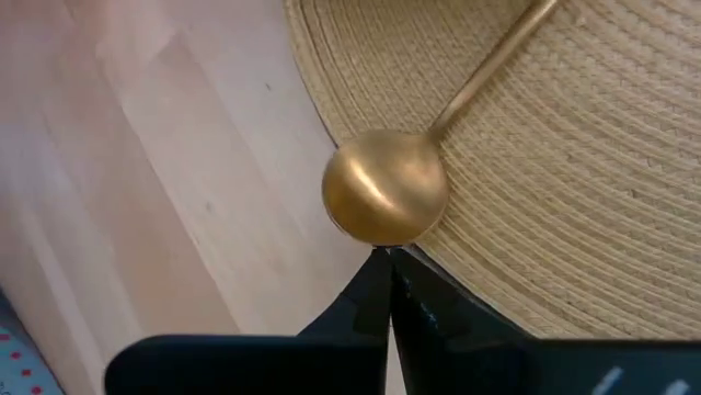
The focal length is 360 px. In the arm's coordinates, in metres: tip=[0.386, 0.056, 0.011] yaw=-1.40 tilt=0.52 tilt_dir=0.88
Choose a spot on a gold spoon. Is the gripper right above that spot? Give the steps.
Gold spoon: pixel (386, 189)
Spot straight below the gripper: (399, 256)
Gap right in the image ≈ 0.002 m
Gap up in the image ≈ 0.022 m
Image right, in the arm's axes = (cos(yaw), sin(yaw)) = (cos(-1.40), sin(-1.40)) = (0.170, -0.985)
Image up, in the arm's axes = (-sin(yaw), cos(yaw)) = (0.985, 0.170)
Move = gap right × image right + gap up × image up = 0.002 × (0.170, -0.985) + 0.022 × (0.985, 0.170) = (0.022, 0.002) m
New position = tip + move = (0.386, 0.056) + (0.022, 0.002) = (0.408, 0.058) m
Distance to move = √(0.022² + 0.002²) = 0.022 m
Lined up (within 0.02 m)? 0.022 ≥ 0.02, so no
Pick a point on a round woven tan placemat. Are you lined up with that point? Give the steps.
Round woven tan placemat: pixel (570, 188)
Spot straight below the gripper: (399, 256)
Gap right in the image ≈ 0.054 m
Gap up in the image ≈ 0.023 m
Image right, in the arm's axes = (cos(yaw), sin(yaw)) = (cos(-1.40), sin(-1.40)) = (0.170, -0.985)
Image up, in the arm's axes = (-sin(yaw), cos(yaw)) = (0.985, 0.170)
Move = gap right × image right + gap up × image up = 0.054 × (0.170, -0.985) + 0.023 × (0.985, 0.170) = (0.032, -0.049) m
New position = tip + move = (0.386, 0.056) + (0.032, -0.049) = (0.418, 0.007) m
Distance to move = √(0.032² + (-0.049)²) = 0.059 m
Lined up (within 0.02 m)? 0.059 ≥ 0.02, so no
